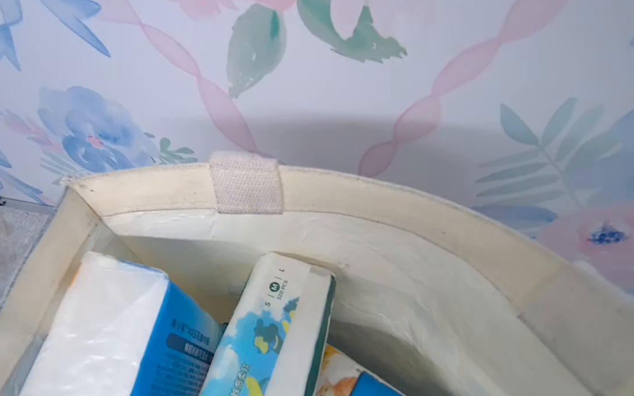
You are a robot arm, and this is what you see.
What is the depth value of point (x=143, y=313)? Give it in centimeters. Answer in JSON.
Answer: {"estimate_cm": 18.6}
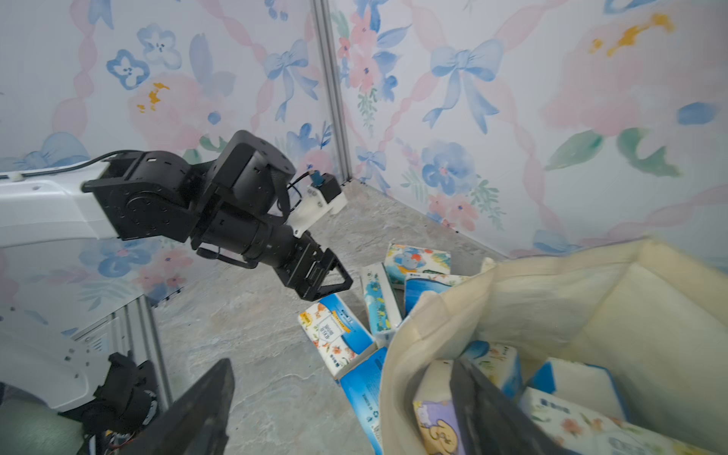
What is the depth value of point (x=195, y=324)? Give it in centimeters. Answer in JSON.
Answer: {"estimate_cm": 60.5}
